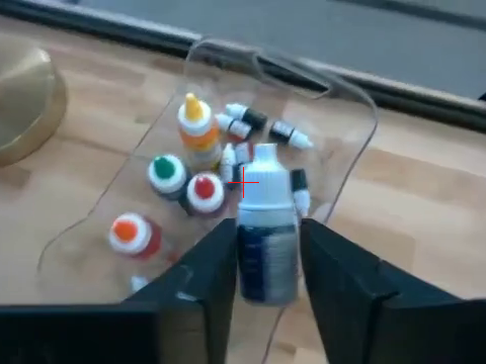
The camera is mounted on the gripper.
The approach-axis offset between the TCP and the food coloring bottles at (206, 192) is 13.4 cm.
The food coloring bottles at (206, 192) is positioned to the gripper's left.
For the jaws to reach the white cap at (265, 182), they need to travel 0.4 cm to the left, 2.2 cm up and 0.7 cm back.
